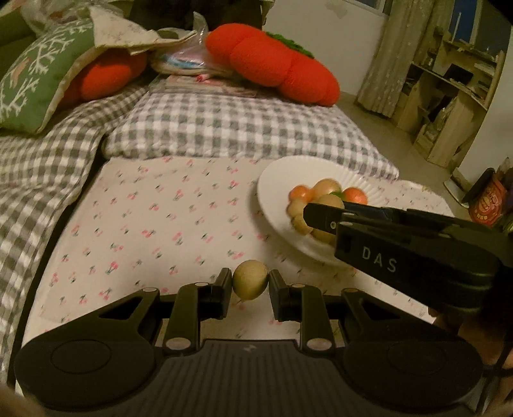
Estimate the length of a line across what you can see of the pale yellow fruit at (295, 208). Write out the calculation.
Actual size ≈ 2.7 cm
Edges: (292, 218), (299, 198)
Apparent size = √((299 − 292)² + (218 − 198)²) = 21 px
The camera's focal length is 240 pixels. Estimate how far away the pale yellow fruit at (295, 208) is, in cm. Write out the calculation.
Distance = focal length × actual size / apparent size = 240 × 2.7 / 21 = 30.9 cm
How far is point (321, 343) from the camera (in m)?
0.060
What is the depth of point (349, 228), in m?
0.111
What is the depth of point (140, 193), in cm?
33.5
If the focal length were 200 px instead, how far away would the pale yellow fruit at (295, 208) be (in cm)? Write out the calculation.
Distance = focal length × actual size / apparent size = 200 × 2.7 / 21 = 25.7 cm
